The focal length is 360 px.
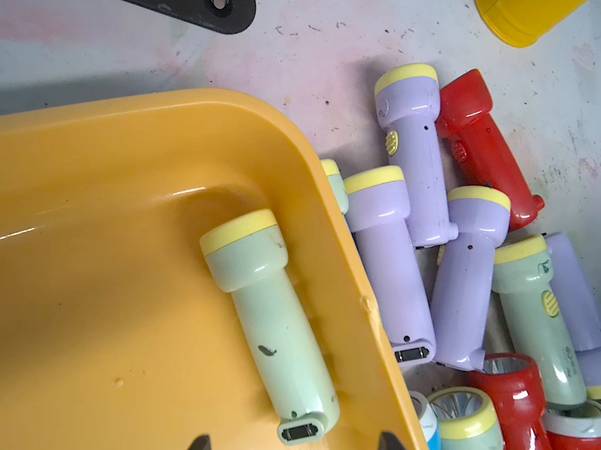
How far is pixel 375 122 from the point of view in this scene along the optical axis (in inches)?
11.48

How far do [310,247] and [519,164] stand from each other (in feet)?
0.84

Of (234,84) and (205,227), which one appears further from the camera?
(234,84)

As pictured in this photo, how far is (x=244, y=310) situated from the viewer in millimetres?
193

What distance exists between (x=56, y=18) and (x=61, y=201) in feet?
0.37

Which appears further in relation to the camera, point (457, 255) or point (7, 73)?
point (457, 255)

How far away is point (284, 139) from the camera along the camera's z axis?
17.9cm

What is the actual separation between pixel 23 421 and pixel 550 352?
33.0 centimetres

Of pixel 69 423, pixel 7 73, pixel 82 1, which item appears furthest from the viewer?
pixel 82 1

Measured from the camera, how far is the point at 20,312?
182 mm

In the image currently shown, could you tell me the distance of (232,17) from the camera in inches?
9.75

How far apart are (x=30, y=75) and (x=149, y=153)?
9.5 centimetres

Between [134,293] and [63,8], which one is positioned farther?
[63,8]

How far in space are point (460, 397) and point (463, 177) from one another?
0.17 m

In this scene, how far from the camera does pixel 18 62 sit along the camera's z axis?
20.8cm

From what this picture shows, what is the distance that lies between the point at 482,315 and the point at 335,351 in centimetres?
11.2

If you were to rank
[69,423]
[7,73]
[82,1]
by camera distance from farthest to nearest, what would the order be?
[82,1] > [7,73] > [69,423]

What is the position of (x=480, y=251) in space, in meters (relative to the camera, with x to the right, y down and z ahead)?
(0.126, 0.018, 0.252)

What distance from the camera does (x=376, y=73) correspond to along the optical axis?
0.30 metres

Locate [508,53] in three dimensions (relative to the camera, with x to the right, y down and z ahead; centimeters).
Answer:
(20.9, -16.1, 36.7)

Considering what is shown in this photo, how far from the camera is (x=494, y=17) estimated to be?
35.2 cm

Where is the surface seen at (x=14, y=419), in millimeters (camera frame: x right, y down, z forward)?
(-143, 90, 172)

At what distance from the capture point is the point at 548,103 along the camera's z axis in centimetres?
37.4
